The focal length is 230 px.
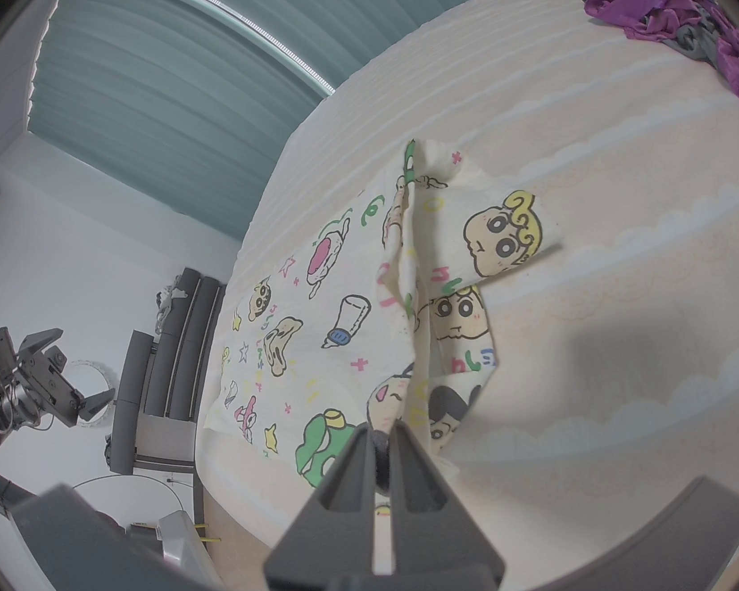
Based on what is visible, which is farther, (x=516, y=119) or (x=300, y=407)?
(x=516, y=119)

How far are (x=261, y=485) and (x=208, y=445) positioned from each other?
9.16 inches

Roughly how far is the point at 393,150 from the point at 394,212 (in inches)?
7.72

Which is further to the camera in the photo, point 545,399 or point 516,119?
point 516,119

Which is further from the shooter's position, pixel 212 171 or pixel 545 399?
pixel 212 171

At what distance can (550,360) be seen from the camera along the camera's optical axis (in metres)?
0.084

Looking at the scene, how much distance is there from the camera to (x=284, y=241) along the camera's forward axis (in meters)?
0.375

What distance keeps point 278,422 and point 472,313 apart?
0.134 metres

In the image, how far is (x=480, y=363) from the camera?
0.101 meters

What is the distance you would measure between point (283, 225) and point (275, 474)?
15.40 inches

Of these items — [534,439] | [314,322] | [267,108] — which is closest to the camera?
[534,439]

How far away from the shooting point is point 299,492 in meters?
0.143

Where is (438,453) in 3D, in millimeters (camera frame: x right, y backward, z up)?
(34, -97, -78)

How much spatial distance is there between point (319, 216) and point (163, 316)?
1.846 m

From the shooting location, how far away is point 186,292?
156.8 centimetres

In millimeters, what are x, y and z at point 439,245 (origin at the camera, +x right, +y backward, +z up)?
(36, -116, 26)

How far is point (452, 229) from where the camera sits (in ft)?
0.373

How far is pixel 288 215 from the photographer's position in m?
0.423

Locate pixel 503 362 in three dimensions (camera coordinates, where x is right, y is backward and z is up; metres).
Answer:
(0.064, -0.098, -0.032)

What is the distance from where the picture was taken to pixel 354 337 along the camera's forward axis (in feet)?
0.382

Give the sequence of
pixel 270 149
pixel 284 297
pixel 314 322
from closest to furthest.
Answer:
pixel 314 322 → pixel 284 297 → pixel 270 149

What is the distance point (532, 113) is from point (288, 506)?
38.7 centimetres

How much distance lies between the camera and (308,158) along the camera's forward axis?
0.524m
